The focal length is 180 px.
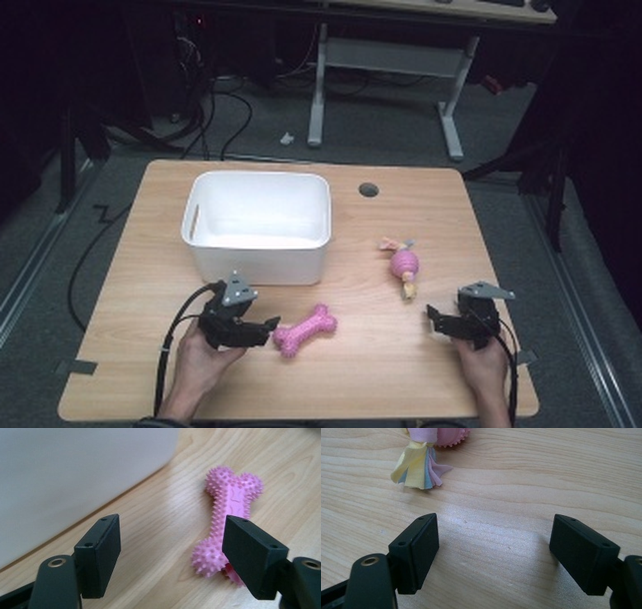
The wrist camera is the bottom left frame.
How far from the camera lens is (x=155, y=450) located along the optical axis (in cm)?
17.2

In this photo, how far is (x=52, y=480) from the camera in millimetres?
115

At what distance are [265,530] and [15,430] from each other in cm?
21.3

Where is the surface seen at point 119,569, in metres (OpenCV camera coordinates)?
(-0.037, 0.046, 0.159)

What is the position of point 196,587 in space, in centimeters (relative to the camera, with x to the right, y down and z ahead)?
(3.1, 6.0, 15.7)

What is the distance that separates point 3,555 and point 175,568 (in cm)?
13.9

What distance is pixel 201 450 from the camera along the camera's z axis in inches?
9.39

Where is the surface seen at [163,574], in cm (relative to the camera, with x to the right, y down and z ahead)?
(0.3, 5.0, 16.0)

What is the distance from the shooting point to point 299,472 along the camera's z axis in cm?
23.0

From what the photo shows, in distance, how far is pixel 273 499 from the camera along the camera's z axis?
8.15 inches

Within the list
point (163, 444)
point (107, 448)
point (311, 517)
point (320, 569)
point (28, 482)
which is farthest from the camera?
point (311, 517)

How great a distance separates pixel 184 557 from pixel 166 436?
0.12m

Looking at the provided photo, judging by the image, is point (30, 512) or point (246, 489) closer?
point (30, 512)

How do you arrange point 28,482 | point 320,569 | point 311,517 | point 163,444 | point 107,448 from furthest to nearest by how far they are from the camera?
point 311,517
point 163,444
point 107,448
point 28,482
point 320,569

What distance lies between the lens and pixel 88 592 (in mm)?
73

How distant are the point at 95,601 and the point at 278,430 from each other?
12.95 inches

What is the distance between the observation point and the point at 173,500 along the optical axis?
197 millimetres

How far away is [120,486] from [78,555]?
11.3cm

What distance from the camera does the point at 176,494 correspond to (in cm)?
20.2

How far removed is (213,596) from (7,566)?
0.594ft

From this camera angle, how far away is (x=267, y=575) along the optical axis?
0.235ft

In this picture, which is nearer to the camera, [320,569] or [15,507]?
[320,569]

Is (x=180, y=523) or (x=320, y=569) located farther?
(x=180, y=523)
